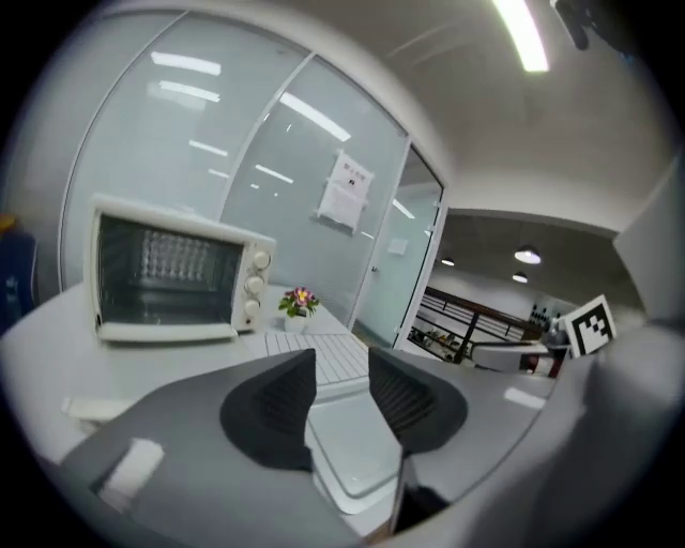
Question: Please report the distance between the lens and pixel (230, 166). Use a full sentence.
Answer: In this image, the depth of pixel (230, 166) is roughly 0.622 metres.

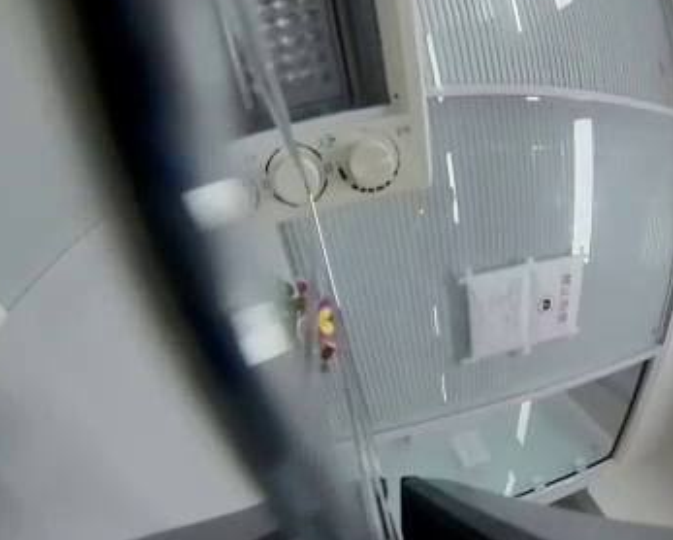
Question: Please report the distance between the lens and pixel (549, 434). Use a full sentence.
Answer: In this image, the depth of pixel (549, 434) is roughly 1.405 metres.

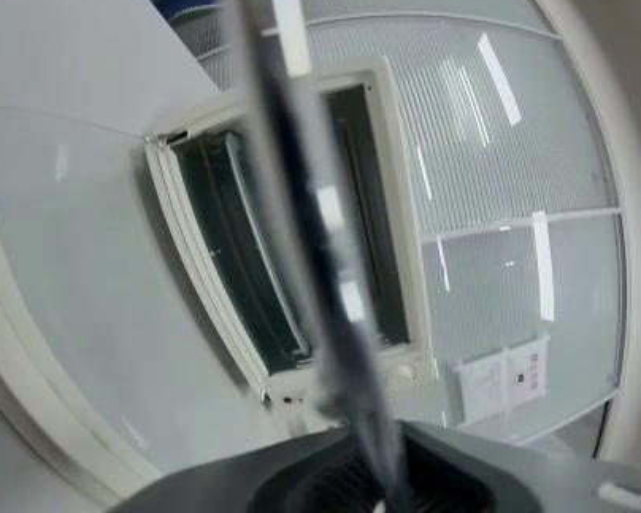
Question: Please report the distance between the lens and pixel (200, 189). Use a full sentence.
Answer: In this image, the depth of pixel (200, 189) is roughly 0.306 metres.

